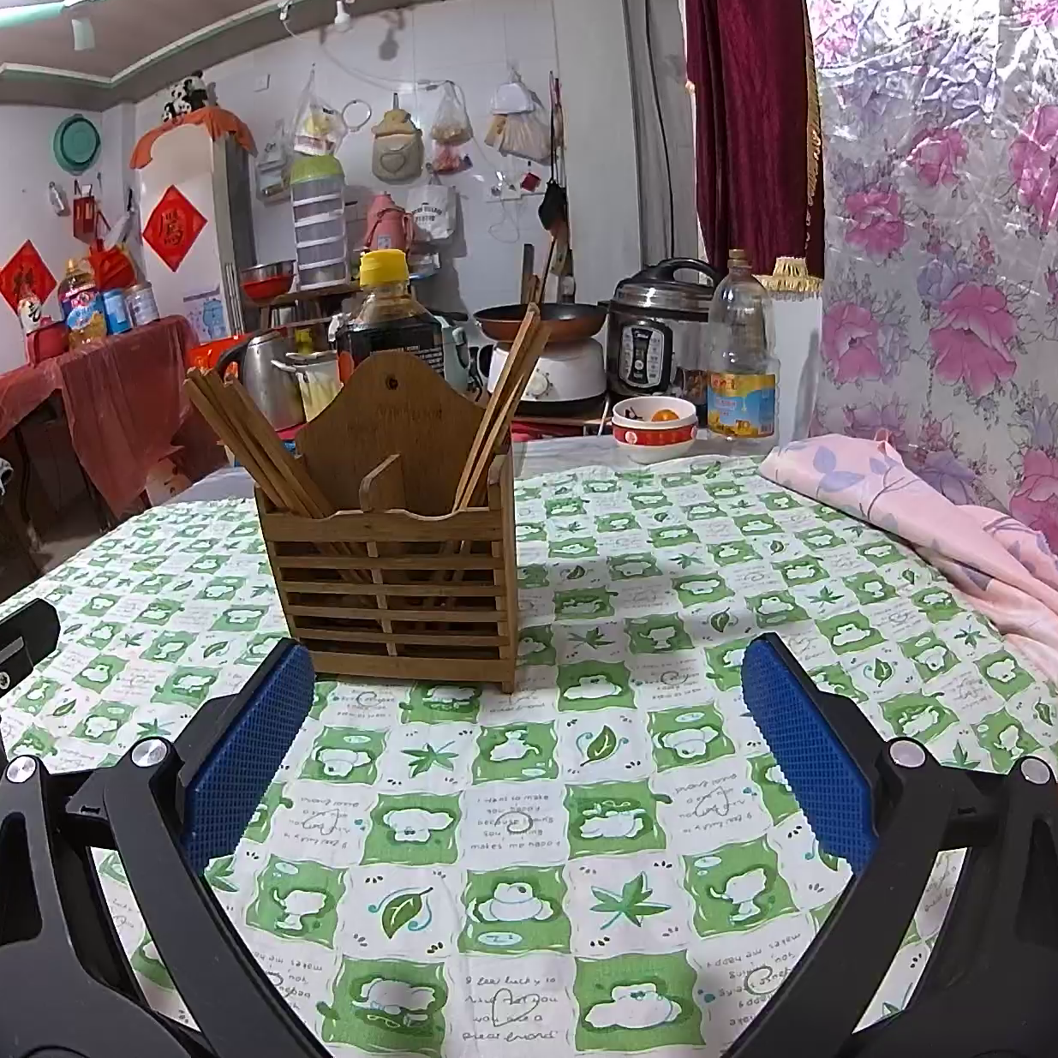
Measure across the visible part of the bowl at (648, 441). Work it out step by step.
Physical span ~ 11.2 cm
Edges: (612, 430), (696, 430)
Span in the image = 696 - 612 = 84 px
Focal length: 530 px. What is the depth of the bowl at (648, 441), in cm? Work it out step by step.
Depth = focal length * physical span / span in the image = 530 * 11.2 / 84 = 70.7 cm
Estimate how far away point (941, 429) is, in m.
0.424
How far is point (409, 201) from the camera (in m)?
2.125
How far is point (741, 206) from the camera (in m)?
0.868
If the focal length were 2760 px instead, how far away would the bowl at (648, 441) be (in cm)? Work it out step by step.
Depth = focal length * physical span / span in the image = 2760 * 11.2 / 84 = 368.0 cm
